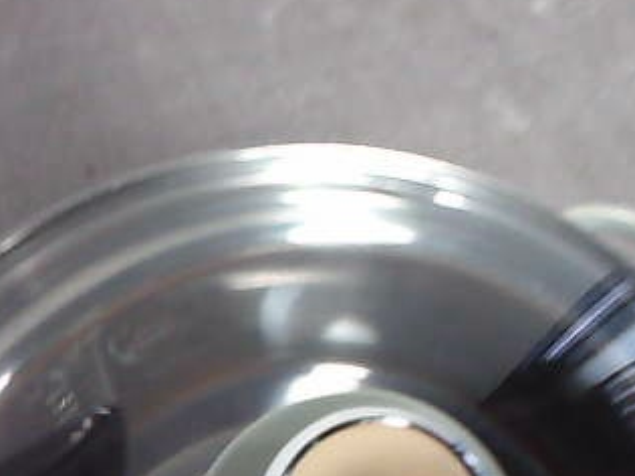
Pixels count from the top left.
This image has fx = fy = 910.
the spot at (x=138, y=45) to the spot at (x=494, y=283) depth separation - 0.203 m
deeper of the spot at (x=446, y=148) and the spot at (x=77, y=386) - the spot at (x=446, y=148)
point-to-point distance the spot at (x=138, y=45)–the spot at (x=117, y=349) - 0.250 m
